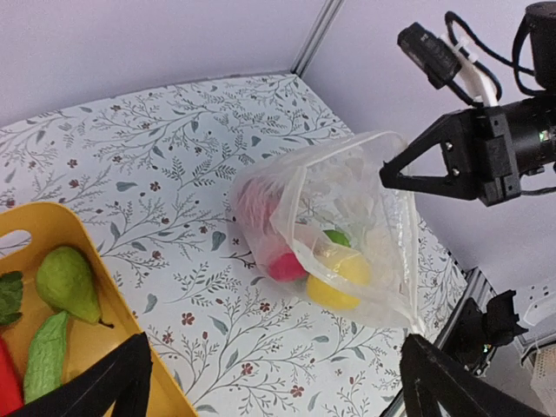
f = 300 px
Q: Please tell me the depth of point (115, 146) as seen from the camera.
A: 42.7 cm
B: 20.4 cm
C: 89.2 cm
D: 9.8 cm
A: A
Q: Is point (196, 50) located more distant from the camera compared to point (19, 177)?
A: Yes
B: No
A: A
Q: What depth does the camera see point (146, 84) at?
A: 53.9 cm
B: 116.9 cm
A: A
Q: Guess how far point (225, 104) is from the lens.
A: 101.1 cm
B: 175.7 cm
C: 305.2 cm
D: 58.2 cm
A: D
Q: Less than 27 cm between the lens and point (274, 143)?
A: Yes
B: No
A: B
